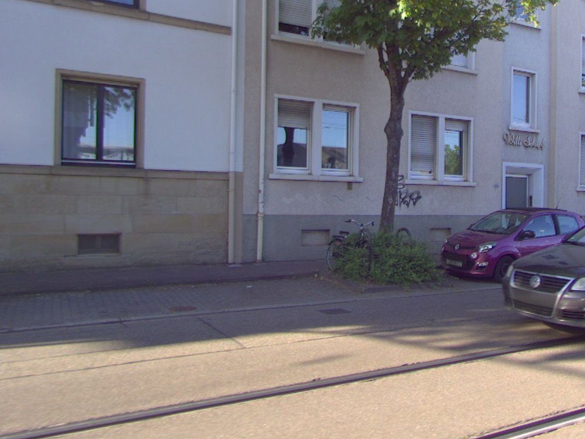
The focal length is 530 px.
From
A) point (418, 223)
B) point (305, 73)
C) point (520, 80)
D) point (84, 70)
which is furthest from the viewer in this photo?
point (520, 80)

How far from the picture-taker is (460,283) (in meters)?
10.0

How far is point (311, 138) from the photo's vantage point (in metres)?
12.7

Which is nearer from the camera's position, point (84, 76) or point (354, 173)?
point (84, 76)

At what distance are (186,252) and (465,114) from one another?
27.6 ft

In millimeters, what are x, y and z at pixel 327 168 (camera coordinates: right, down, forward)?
(889, -1200, 13080)

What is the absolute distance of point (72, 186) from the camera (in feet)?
35.2

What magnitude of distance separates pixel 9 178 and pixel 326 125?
8.32 m

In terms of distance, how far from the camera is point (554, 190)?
16.2m

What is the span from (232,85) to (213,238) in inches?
127

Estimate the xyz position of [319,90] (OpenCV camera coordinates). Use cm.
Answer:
(66, -298, 1268)

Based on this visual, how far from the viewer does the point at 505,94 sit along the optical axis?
15.5 meters

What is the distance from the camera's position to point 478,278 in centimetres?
1066

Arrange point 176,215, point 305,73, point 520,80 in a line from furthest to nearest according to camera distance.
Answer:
point 520,80
point 305,73
point 176,215

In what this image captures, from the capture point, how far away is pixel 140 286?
9.40 metres

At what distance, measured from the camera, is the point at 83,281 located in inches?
372

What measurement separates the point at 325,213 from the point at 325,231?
0.41 metres

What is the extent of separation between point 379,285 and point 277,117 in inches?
195

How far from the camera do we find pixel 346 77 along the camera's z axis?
12998 millimetres

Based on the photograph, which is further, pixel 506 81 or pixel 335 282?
pixel 506 81

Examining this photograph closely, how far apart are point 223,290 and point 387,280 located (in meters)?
2.89

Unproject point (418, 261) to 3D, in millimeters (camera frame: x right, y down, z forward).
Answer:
(2415, 767, 9962)

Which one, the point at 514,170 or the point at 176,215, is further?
the point at 514,170
